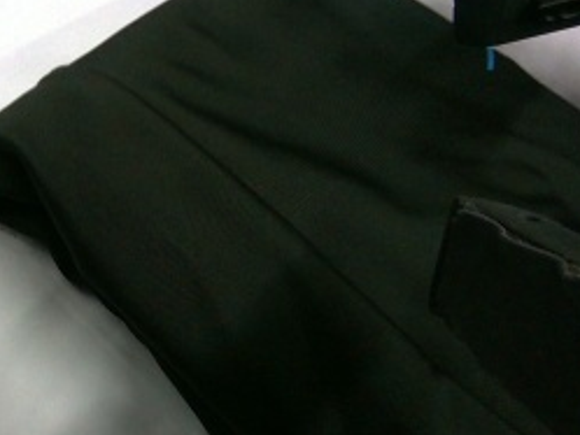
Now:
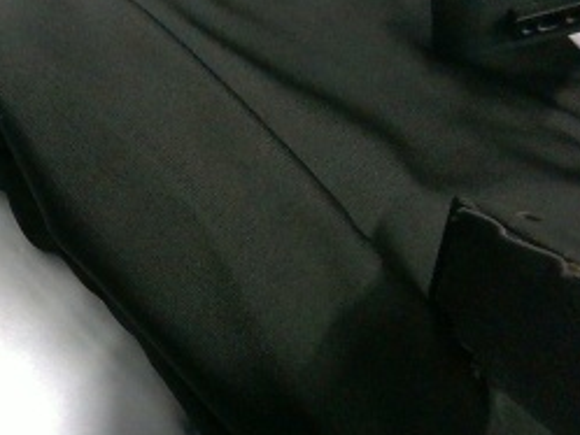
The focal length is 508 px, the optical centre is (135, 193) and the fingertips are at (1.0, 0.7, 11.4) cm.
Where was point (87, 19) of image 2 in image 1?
[98, 110]
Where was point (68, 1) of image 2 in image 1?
[83, 96]
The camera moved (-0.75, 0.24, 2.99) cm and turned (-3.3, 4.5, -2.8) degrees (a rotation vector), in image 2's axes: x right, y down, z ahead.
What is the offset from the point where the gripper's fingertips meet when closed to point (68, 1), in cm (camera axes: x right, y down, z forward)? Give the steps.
Same point in image 1: (83, 96)
Lens distortion: small
Corrected for the turn = (83, 96) rotated by (3.3, -4.5, 2.8) degrees = (47, 61)
Disparity in y = 61 − 1 = 60 px
Pixels from centre = 61 − 193 = -132 px
Depth = (focal length × move down − pixels from centre × move ahead) / disparity = (508 × 0.24 − (-132) × 2.99) / 60 = (121.92 − (-394.68)) / 60 = 516.6 / 60 = 8.6 cm
Right of the camera = (x − centre x) × depth / focal length = (68 − 135) × 8.6 / 508 = -1.1 cm
Down from the camera = (y − centre y) × depth / focal length = (1 − 193) × 8.6 / 508 = -3.3 cm
From the fingertips = (right, down, depth) − fingertips = (-1.1, -3.3, 8.6) − (1.0, 0.7, 11.4) = (-2.1, -4.0, -2.8) cm
If I closed now, would that point be between the fingertips? no
